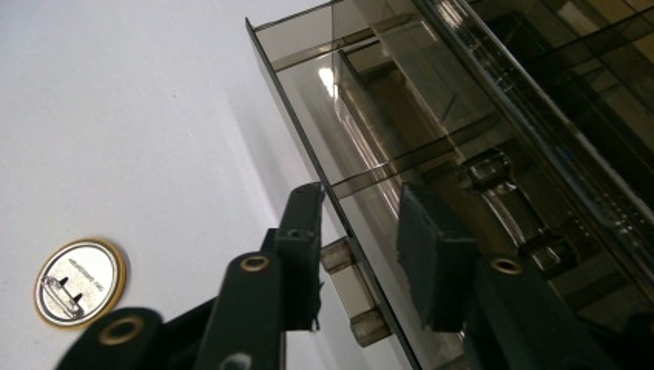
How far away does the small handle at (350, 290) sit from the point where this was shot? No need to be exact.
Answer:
10 cm
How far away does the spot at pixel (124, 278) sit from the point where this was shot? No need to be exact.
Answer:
17 cm
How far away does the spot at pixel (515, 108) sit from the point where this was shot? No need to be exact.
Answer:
8 cm
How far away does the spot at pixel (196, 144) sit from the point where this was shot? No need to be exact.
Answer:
19 cm
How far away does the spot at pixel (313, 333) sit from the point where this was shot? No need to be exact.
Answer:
15 cm
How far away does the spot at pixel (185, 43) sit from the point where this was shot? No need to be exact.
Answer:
22 cm
